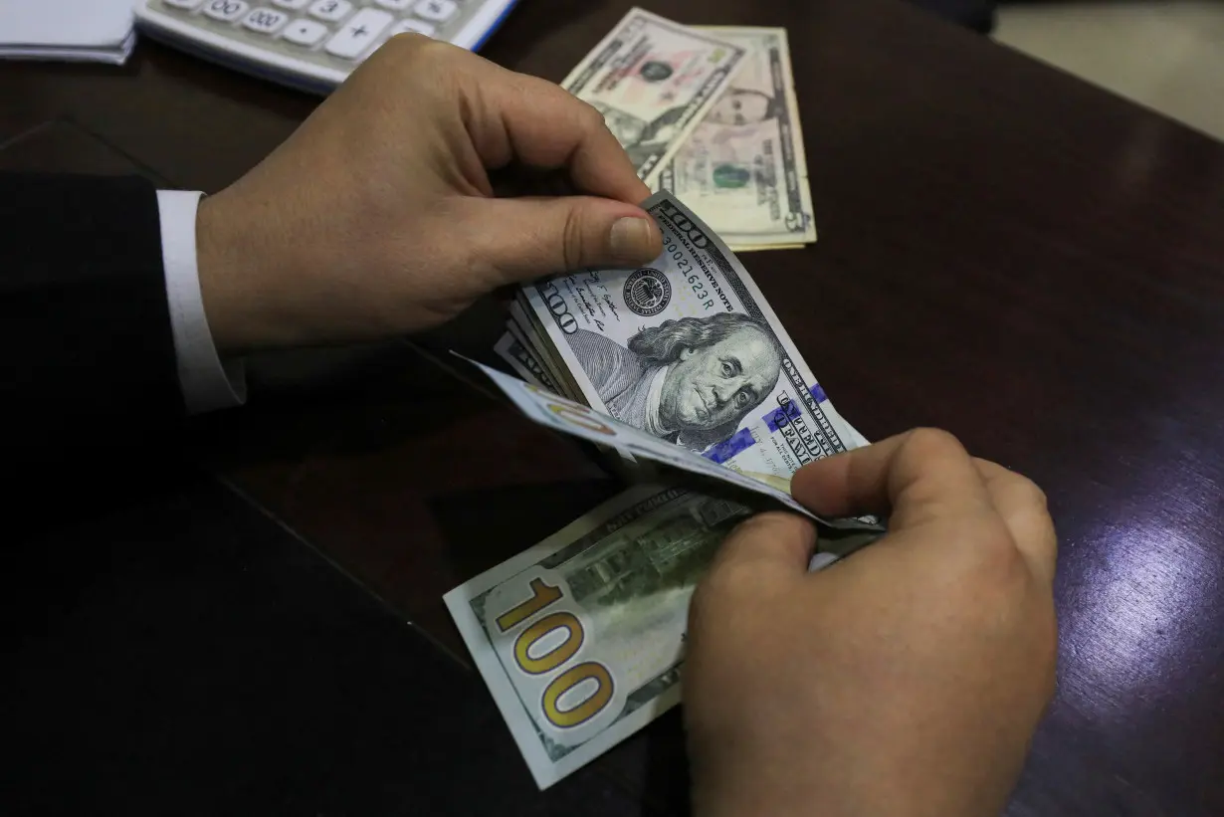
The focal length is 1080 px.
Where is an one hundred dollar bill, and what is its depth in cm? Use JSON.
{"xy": [599, 621], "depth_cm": 34.0}
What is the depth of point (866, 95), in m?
0.460
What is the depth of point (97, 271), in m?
0.335
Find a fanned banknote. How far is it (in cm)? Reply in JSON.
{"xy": [650, 445], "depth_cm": 29.9}
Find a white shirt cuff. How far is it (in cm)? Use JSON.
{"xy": [189, 312], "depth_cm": 34.7}
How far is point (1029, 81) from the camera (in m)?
0.462
